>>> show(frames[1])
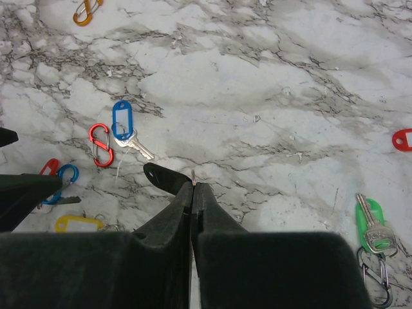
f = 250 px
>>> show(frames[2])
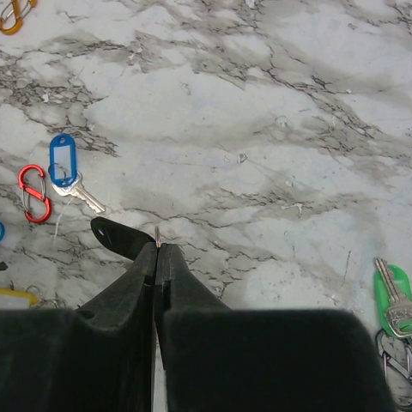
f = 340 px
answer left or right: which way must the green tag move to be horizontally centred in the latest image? Left.
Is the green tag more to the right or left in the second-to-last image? Right.
